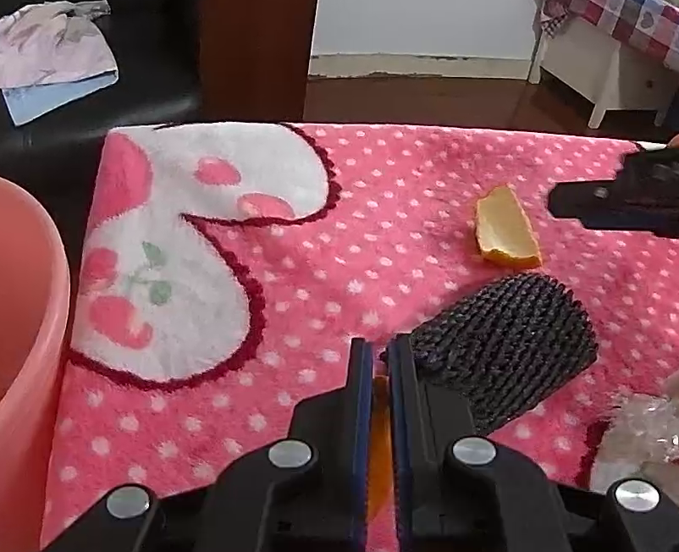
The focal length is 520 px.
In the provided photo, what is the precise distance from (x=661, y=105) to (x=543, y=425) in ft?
6.533

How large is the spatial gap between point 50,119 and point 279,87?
0.361 m

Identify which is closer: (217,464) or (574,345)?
(217,464)

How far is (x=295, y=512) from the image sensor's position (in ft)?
0.246

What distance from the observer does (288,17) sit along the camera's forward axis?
70.2 cm

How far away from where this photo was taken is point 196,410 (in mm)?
211

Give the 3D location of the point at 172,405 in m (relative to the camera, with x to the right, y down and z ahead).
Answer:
(-0.071, 0.055, 0.209)

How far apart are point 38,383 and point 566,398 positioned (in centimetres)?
23.5

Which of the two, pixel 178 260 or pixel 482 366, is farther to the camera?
pixel 178 260

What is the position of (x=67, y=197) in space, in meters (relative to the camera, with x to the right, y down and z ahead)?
(-0.413, -0.108, 0.707)

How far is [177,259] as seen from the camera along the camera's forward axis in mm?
272

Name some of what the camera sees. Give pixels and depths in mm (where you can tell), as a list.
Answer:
- black mesh (509, 354)
- pink blanket (385, 223): 315 mm

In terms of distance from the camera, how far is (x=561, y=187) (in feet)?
0.821

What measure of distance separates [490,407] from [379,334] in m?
0.066

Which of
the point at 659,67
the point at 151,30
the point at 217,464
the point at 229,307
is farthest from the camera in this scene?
the point at 659,67

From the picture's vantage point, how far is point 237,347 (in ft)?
0.780

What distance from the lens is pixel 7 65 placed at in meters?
0.654

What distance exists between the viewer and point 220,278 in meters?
0.267
